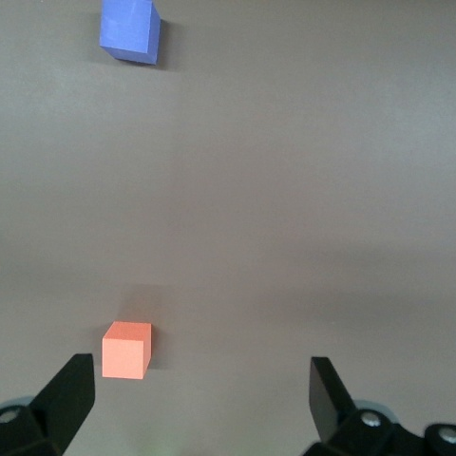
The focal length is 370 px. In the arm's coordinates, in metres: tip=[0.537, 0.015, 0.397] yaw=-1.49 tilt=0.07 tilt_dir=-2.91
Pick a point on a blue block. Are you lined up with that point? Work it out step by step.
Blue block: at (128, 21)
Going straight down, the gripper lands at: (217, 221)
Gap right in the picture: about -0.103 m
Gap up in the picture: about 0.258 m
Picture right, in the arm's axes = (cos(yaw), sin(yaw)) = (cos(-1.49), sin(-1.49)) = (0.081, -0.997)
Picture up, in the arm's axes = (-sin(yaw), cos(yaw)) = (0.997, 0.081)
Move = gap right * picture right + gap up * picture up = -0.103 * (0.081, -0.997) + 0.258 * (0.997, 0.081) = (0.249, 0.124) m
New position = tip + move = (0.537, 0.015) + (0.249, 0.124) = (0.786, 0.139) m
Distance to move = sqrt(0.249^2 + 0.124^2) = 0.278 m
Lined up (within 0.02 m)? 0.278 >= 0.02, so no
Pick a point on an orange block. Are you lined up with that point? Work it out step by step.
Orange block: at (126, 341)
Going straight down, the gripper lands at: (217, 221)
Gap right in the picture: about -0.134 m
Gap up in the picture: about -0.170 m
Picture right, in the arm's axes = (cos(yaw), sin(yaw)) = (cos(-1.49), sin(-1.49)) = (0.081, -0.997)
Picture up, in the arm's axes = (-sin(yaw), cos(yaw)) = (0.997, 0.081)
Move = gap right * picture right + gap up * picture up = -0.134 * (0.081, -0.997) + (-0.170) * (0.997, 0.081) = (-0.180, 0.120) m
New position = tip + move = (0.537, 0.015) + (-0.180, 0.120) = (0.357, 0.135) m
Distance to move = sqrt((-0.180)^2 + 0.120^2) = 0.216 m
Lined up (within 0.02 m)? 0.216 >= 0.02, so no
